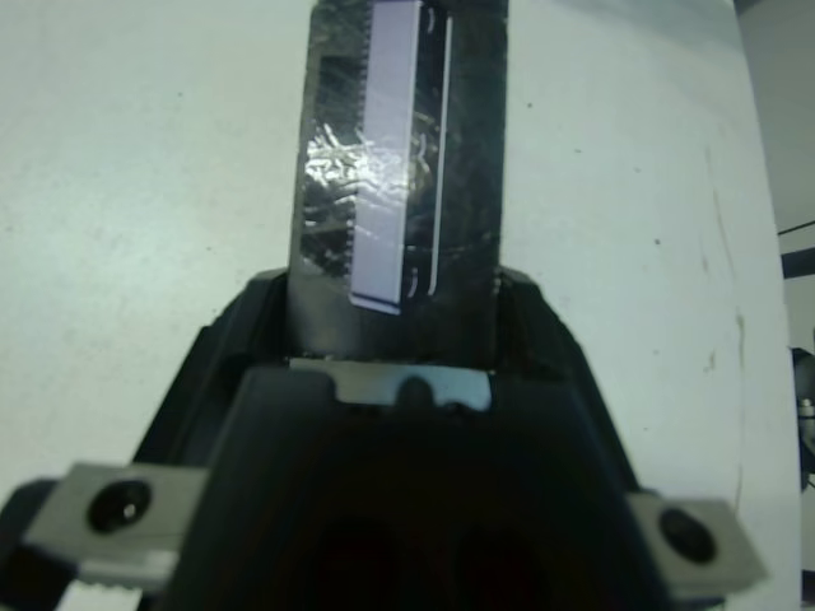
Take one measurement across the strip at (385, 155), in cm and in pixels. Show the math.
Actual span ~ 1.3 cm
Opposite edges: (360, 154), (409, 157)
Span in the image = sqrt((409 - 360)**2 + (157 - 154)**2) = 49 px
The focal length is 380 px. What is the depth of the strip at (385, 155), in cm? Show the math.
Distance from the camera = focal length * actual span / span in the image = 380 * 1.3 / 49 = 10.1 cm
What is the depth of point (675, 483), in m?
0.159
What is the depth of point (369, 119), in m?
0.101
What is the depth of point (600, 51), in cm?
20.7
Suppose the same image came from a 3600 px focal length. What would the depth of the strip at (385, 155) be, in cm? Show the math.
Distance from the camera = focal length * actual span / span in the image = 3600 * 1.3 / 49 = 95.5 cm
